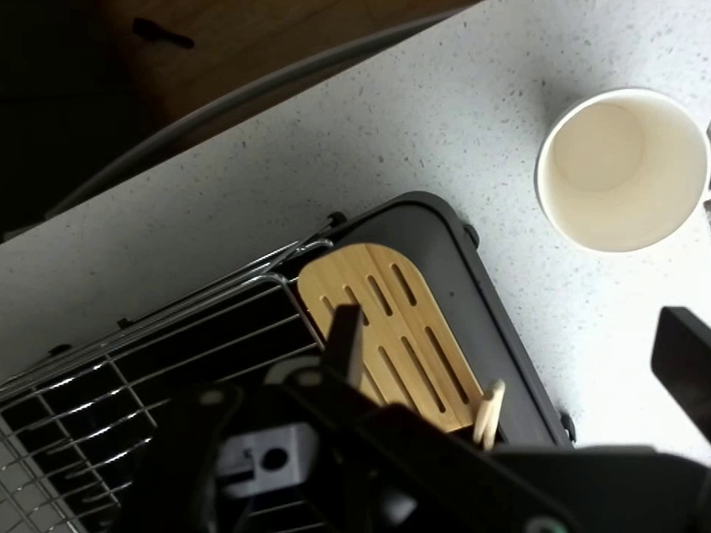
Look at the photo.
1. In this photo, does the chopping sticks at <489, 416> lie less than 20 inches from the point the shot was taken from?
yes
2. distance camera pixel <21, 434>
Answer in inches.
Looks like 20.7 inches.
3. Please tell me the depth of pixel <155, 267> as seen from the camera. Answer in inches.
21.1 inches from the camera.
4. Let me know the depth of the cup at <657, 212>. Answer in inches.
The camera is 12.0 inches from the cup at <657, 212>.
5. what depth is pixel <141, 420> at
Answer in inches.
Around 18.9 inches.
